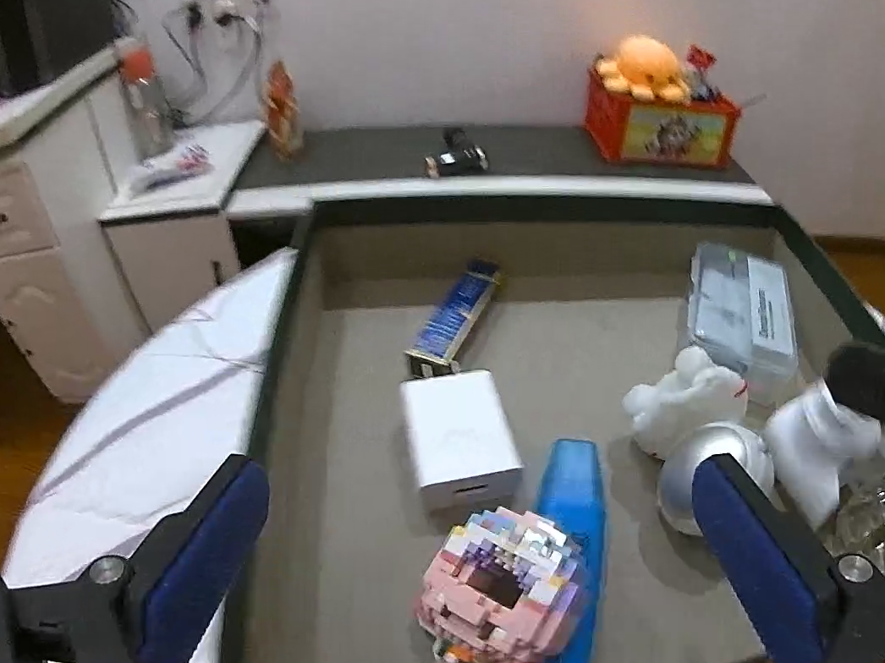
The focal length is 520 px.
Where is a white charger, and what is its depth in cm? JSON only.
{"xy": [459, 440], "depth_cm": 19.4}
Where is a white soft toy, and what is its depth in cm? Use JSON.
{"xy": [684, 400], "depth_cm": 18.2}
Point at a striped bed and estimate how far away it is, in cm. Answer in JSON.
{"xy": [151, 396], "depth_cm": 22.7}
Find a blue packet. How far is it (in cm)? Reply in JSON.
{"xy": [455, 313], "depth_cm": 25.4}
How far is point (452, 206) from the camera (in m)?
0.269
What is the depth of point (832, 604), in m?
0.055
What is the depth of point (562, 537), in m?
0.149
